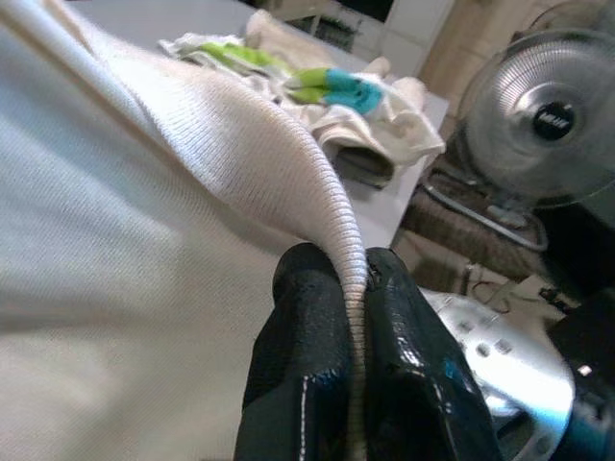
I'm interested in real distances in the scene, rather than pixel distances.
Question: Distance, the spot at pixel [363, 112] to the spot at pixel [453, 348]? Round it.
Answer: Estimated: 50 cm.

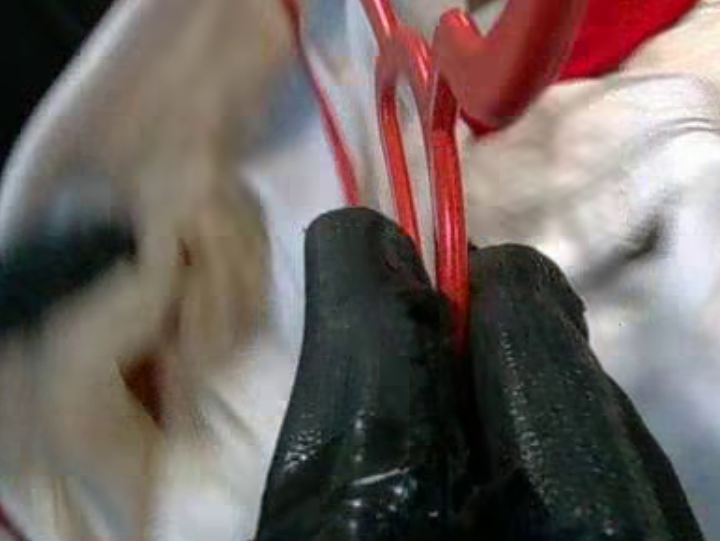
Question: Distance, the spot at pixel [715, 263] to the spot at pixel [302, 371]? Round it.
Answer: Estimated: 14 cm.

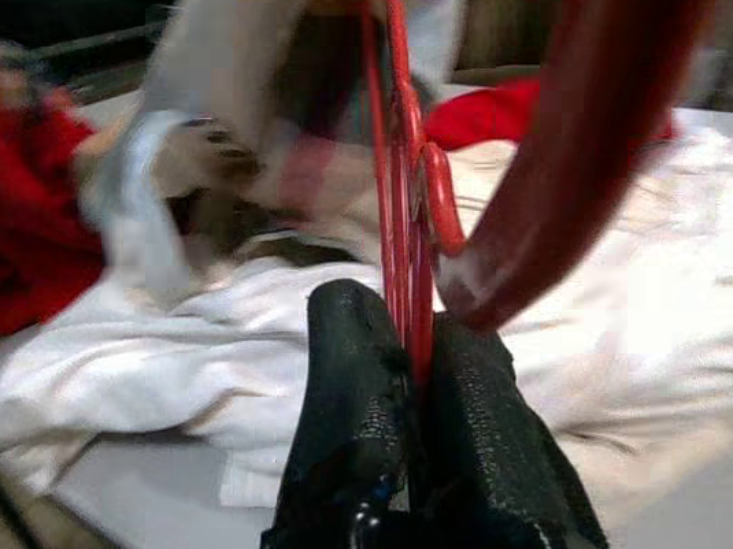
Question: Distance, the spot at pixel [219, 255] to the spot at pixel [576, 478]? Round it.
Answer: Estimated: 20 cm.

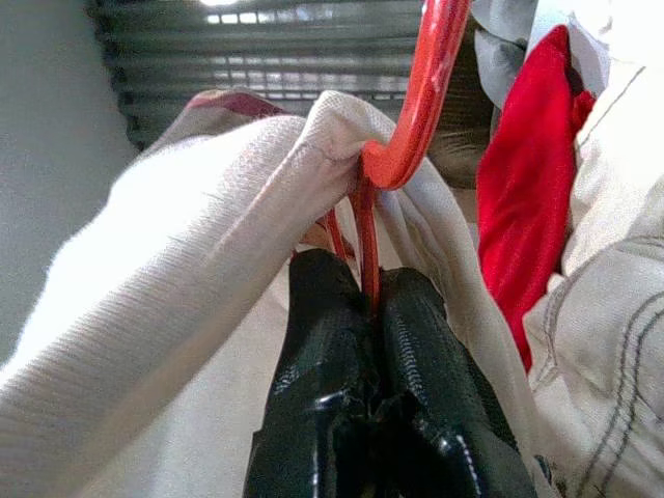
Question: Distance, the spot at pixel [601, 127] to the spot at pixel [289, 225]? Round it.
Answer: Estimated: 28 cm.

